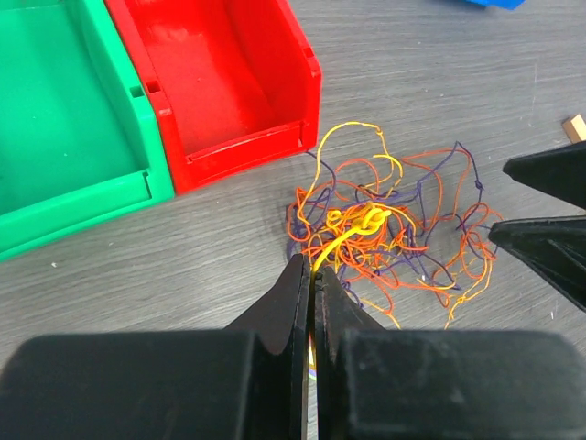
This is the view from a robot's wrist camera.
Pixel (48, 214) closer than pixel (38, 416)?
no
Could you estimate how far pixel (281, 67) is from the camera? No need to be exact.
I'd say 12 inches.
Distance from camera to pixel (529, 261): does it exceed 20 inches?
no
Give me the direct distance from pixel (529, 261) to pixel (405, 333). No need to be exact.
About 10 inches, straight-line.
Give the depth of pixel (90, 135) relative to the camera. No need to be exact.
Its depth is about 12 inches.
From this vantage point, how far off is pixel (548, 326)? No need to be exact.
The depth is 17 inches.
Find the distance between pixel (48, 214) and pixel (90, 135). No need to be exact.
They're about 3 inches apart.
